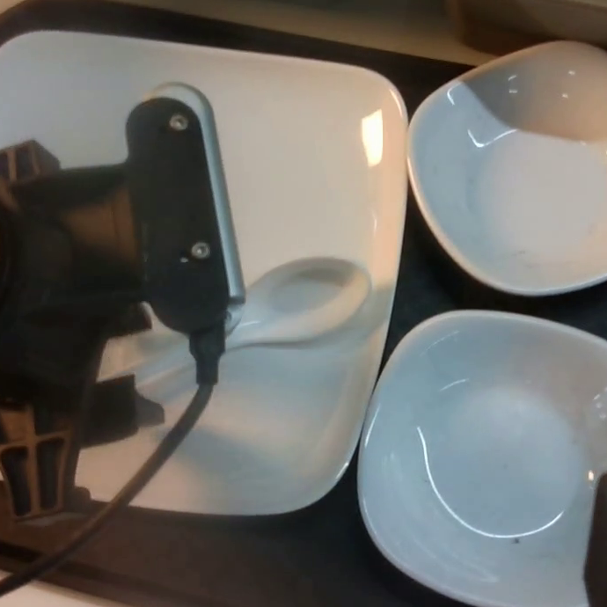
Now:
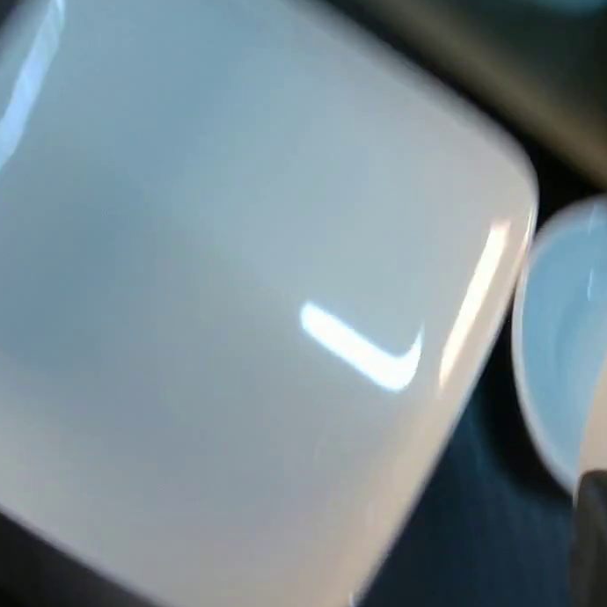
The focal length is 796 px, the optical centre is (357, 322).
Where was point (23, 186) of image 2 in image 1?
out of view
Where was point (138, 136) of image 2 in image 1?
hidden
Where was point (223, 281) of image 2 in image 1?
hidden
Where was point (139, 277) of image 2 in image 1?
hidden
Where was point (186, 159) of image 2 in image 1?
hidden
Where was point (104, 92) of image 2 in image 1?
hidden
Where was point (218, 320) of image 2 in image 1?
hidden
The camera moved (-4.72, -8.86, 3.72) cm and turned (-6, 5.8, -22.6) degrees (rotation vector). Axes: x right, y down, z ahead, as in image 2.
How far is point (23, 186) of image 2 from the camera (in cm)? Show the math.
Same point in image 1: out of view, so can't triangulate
Depth ≈ 34.2 cm
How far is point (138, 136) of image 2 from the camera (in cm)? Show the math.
Same point in image 1: hidden, so can't triangulate
Depth ≈ 35.1 cm
